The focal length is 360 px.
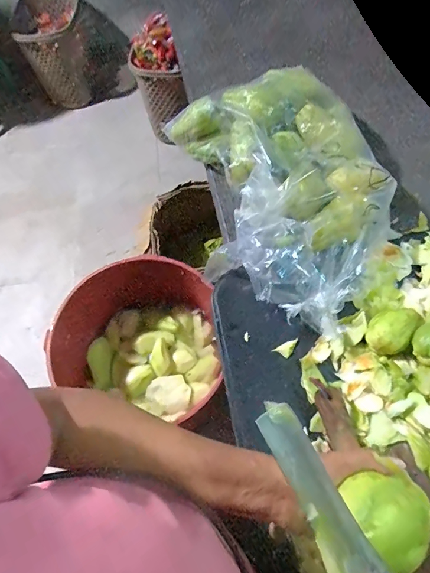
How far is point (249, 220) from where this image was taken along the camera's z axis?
2.060 ft

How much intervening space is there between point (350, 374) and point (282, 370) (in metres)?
0.113

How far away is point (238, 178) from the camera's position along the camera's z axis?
77.8 centimetres

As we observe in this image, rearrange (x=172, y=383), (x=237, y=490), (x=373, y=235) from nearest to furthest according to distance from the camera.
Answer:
(x=237, y=490), (x=373, y=235), (x=172, y=383)

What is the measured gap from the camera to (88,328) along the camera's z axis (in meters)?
1.064

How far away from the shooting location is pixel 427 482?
54.0 centimetres

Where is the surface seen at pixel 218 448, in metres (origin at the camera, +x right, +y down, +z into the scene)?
(0.004, 0.154, 0.344)

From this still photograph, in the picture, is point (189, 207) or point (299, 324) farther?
point (189, 207)

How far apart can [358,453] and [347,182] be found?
20.74 inches

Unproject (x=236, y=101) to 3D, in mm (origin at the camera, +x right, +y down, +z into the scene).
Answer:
(48, -414, 812)

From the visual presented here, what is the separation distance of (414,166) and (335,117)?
0.251 meters

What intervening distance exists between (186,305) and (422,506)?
0.847 m

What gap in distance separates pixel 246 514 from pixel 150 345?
2.567 ft

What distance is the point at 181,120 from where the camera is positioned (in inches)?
33.11

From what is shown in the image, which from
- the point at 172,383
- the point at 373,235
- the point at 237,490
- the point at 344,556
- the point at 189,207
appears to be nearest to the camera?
the point at 344,556

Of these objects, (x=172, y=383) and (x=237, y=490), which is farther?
(x=172, y=383)

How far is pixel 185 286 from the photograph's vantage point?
1089 mm

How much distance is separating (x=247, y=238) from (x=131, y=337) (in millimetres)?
612

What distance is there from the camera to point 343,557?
269mm

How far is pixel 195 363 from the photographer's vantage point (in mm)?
1070

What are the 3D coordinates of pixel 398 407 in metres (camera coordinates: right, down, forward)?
(0.286, 0.188, 0.562)

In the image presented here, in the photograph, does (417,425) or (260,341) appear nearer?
(417,425)

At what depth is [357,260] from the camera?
2.105ft
